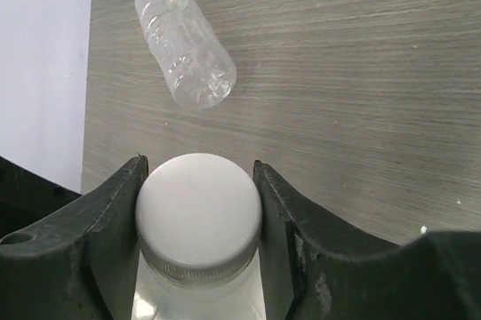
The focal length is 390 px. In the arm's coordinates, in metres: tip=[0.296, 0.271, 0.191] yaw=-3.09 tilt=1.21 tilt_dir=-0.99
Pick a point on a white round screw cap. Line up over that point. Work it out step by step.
White round screw cap: pixel (198, 198)
Going straight down, the gripper lands at: (411, 162)
Error right in the picture ≈ 0.026 m, ignoring height (the point only appears left of the landing spot because of the viewpoint)
Error up in the picture ≈ -0.007 m
Picture right, in the arm's axes = (cos(yaw), sin(yaw)) = (cos(-3.09), sin(-3.09)) = (-0.999, -0.052)
Picture up, in the arm's axes = (-sin(yaw), cos(yaw)) = (0.052, -0.999)
Move = error right × picture right + error up × picture up = 0.026 × (-0.999, -0.052) + (-0.007) × (0.052, -0.999) = (-0.026, 0.006) m
Target = tip + move = (0.296, 0.271) + (-0.026, 0.006) = (0.270, 0.277) m
Length of the move = √((-0.026)² + 0.006²) = 0.027 m
Lined up before moving (within 0.02 m)? 0.027 ≥ 0.02, so no
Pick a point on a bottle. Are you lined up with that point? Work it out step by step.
Bottle: pixel (196, 63)
Going straight down, the gripper lands at: (411, 162)
Error right in the picture ≈ -0.148 m
Error up in the picture ≈ 0.082 m
Picture right, in the arm's axes = (cos(yaw), sin(yaw)) = (cos(-3.09), sin(-3.09)) = (-0.999, -0.052)
Picture up, in the arm's axes = (-sin(yaw), cos(yaw)) = (0.052, -0.999)
Move = error right × picture right + error up × picture up = -0.148 × (-0.999, -0.052) + 0.082 × (0.052, -0.999) = (0.152, -0.074) m
Target = tip + move = (0.296, 0.271) + (0.152, -0.074) = (0.448, 0.197) m
Length of the move = √(0.152² + (-0.074)²) = 0.169 m
Lined up (within 0.02 m)? 0.169 ≥ 0.02, so no
